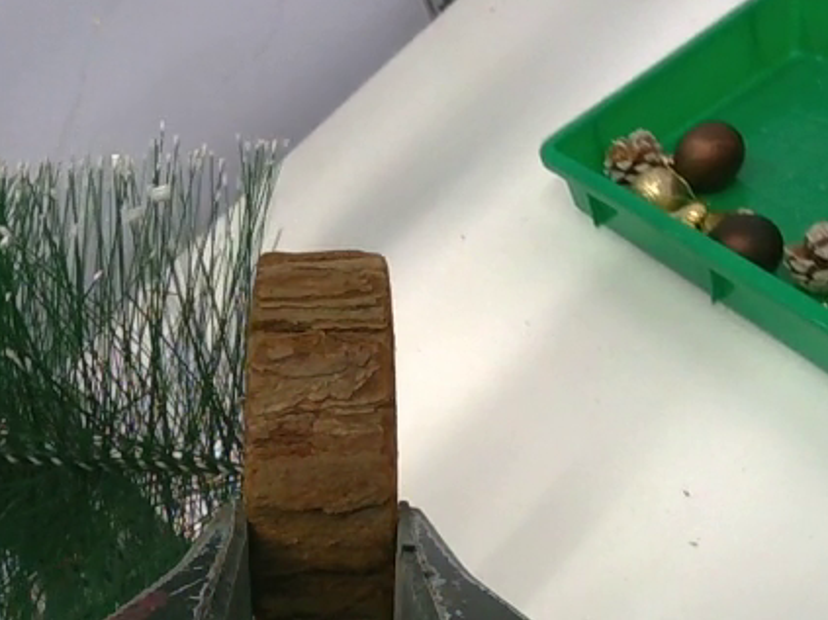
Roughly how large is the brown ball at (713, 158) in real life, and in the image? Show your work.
True size ≈ 4.6 cm
Edge pixels: (687, 132), (732, 178)
Apparent size = √((732 − 687)² + (178 − 132)²) = 64 px
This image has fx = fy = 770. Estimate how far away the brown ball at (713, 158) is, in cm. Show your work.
Distance = focal length × true size / apparent size = 770 × 4.6 / 64 = 55.3 cm
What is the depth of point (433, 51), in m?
0.891
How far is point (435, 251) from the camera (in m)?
0.671
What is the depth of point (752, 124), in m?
0.586
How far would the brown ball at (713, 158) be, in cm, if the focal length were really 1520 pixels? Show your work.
Distance = focal length × true size / apparent size = 1520 × 4.6 / 64 = 109.2 cm
